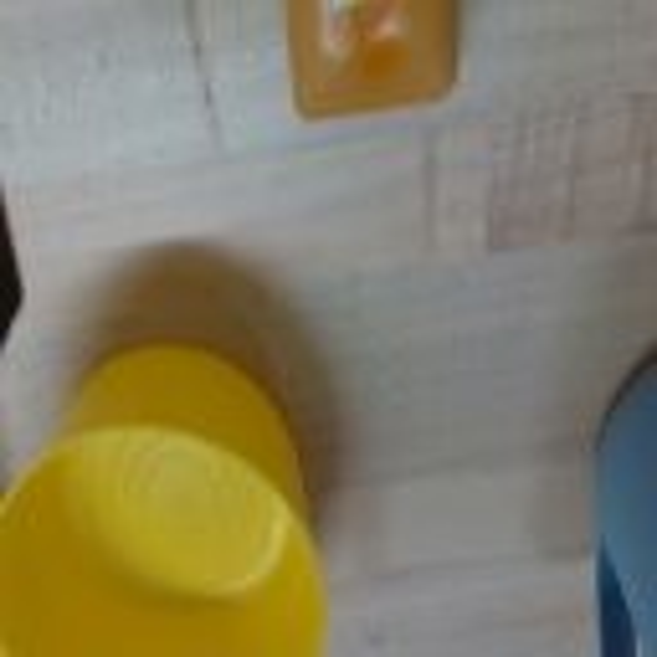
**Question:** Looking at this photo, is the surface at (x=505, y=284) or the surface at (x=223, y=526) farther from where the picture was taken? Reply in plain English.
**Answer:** That's the surface at (x=223, y=526).

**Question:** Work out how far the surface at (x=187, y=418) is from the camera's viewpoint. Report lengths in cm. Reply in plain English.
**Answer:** Around 18.7 cm.

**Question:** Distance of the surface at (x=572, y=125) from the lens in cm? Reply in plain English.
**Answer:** Around 19.1 cm.

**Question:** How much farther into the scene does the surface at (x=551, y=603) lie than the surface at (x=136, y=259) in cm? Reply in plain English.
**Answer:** The surface at (x=551, y=603) is 7.1 cm farther back.

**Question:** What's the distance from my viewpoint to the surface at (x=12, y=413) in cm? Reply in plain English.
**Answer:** Around 22.8 cm.

